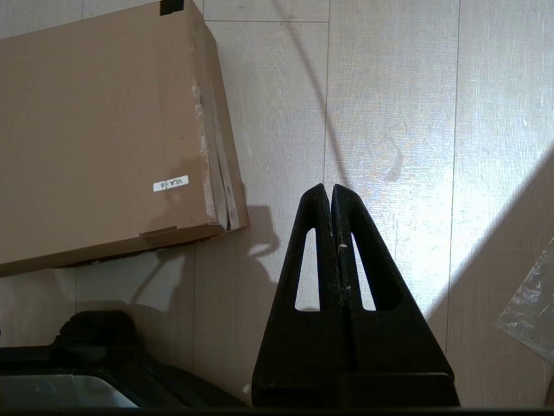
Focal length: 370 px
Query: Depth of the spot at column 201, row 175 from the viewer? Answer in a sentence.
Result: In camera coordinates, the spot at column 201, row 175 has a depth of 44.3 centimeters.
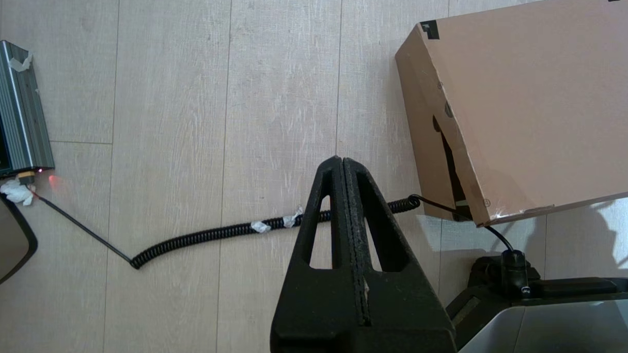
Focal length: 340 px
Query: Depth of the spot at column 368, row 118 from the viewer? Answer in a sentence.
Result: In camera coordinates, the spot at column 368, row 118 has a depth of 64.0 centimeters.
